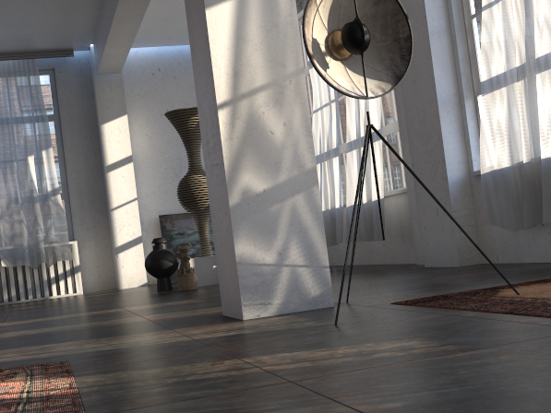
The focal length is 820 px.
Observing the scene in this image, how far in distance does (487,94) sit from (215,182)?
3019mm

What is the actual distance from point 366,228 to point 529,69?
3.49 m

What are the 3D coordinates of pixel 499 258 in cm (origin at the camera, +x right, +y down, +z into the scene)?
(202, 47, 739)

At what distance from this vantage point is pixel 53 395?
283cm

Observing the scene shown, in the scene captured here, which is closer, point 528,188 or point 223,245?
point 223,245

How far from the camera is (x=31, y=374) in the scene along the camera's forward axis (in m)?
3.47

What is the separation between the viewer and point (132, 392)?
2.73 meters

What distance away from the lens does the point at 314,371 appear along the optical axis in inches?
106

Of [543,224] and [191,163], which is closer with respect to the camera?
[543,224]

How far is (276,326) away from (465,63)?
436 cm

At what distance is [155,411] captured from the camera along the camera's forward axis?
7.66 ft

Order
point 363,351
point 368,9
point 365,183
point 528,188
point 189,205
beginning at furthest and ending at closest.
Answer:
point 189,205, point 365,183, point 528,188, point 368,9, point 363,351

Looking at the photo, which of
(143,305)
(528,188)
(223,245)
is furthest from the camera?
(143,305)

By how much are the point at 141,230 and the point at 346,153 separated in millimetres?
4695

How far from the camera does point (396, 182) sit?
9.84m

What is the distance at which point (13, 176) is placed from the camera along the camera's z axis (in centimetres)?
1284

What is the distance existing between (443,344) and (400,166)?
22.6 feet

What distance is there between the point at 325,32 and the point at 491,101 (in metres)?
2.79

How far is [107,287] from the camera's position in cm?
1341

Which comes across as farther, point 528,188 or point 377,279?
point 377,279

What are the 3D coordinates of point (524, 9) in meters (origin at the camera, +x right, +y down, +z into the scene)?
(2.01, -1.59, 6.66)

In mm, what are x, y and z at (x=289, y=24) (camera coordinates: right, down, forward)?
(85, -1140, 5132)

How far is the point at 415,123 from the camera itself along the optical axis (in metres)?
8.18
